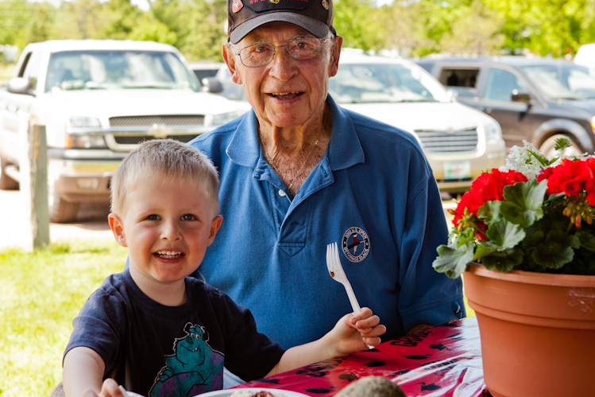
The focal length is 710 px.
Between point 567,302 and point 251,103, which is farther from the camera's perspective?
point 251,103

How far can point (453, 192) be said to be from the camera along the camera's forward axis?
9479 mm

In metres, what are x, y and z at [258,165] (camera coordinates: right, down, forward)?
(-0.13, -0.11, 2.46)

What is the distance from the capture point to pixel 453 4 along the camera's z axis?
1583 inches

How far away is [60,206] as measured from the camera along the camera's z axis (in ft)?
27.0

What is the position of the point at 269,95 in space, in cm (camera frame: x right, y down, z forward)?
(-10, -37, 257)

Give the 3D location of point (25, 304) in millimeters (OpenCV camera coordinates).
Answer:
(-2079, 806, 5508)

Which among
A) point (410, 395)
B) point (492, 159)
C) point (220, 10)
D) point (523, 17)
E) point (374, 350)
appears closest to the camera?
point (410, 395)

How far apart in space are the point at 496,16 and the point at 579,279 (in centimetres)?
3272

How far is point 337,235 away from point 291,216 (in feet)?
0.53

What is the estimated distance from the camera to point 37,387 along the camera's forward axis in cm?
402

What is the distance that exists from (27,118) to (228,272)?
5.13m

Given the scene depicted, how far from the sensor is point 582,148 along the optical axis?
10.2m

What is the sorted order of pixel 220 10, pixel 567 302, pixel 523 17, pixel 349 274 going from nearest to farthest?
pixel 567 302 → pixel 349 274 → pixel 523 17 → pixel 220 10

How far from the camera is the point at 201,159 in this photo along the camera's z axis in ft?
6.56

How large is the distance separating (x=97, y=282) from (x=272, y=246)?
13.1 feet

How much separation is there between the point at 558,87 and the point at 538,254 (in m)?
10.4

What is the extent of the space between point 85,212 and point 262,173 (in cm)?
753

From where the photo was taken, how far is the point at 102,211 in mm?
9613

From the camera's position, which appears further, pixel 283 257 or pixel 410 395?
pixel 283 257

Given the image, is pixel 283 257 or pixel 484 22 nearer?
pixel 283 257

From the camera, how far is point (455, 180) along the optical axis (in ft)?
28.9

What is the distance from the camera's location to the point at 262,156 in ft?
8.26
